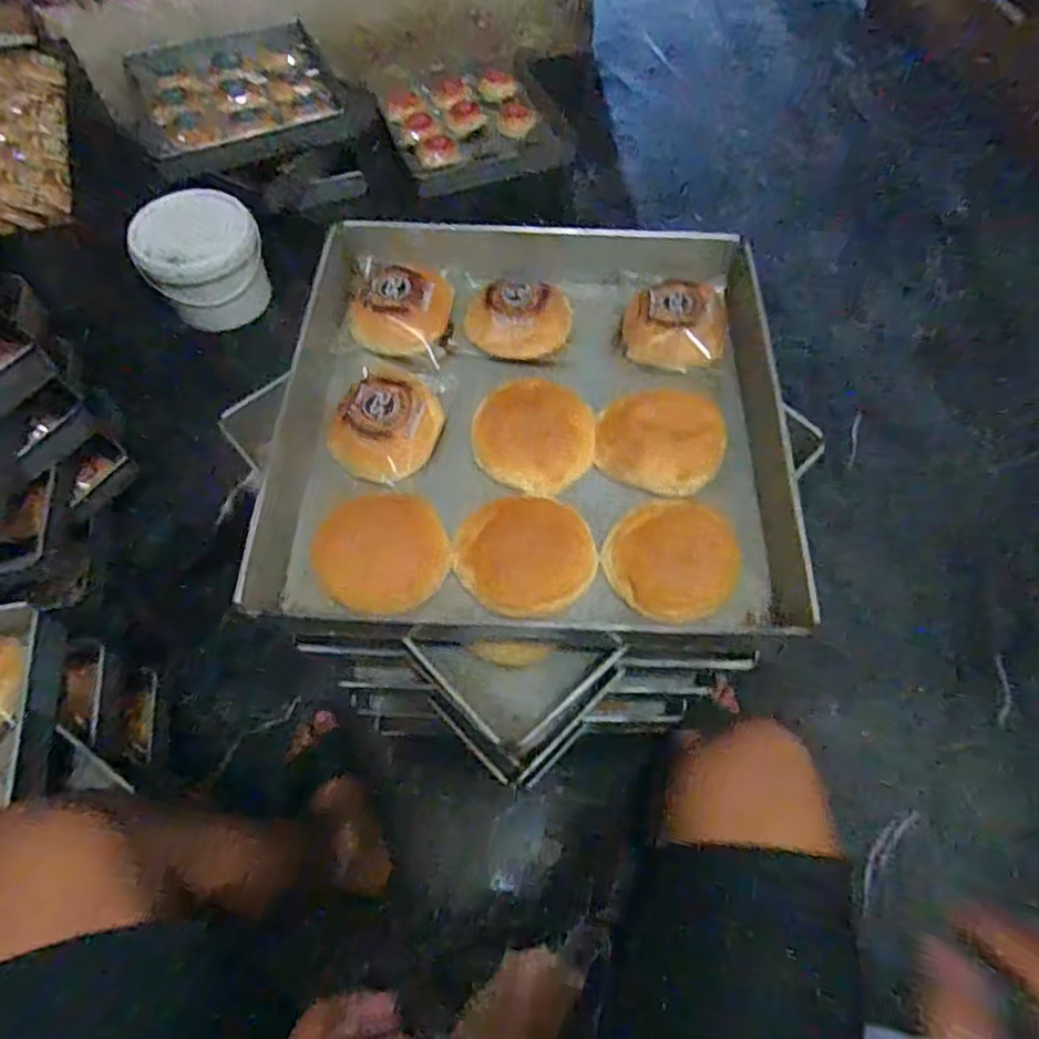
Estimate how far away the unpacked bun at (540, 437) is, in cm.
56.5
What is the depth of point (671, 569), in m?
0.489
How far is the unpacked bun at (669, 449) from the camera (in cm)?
56.3
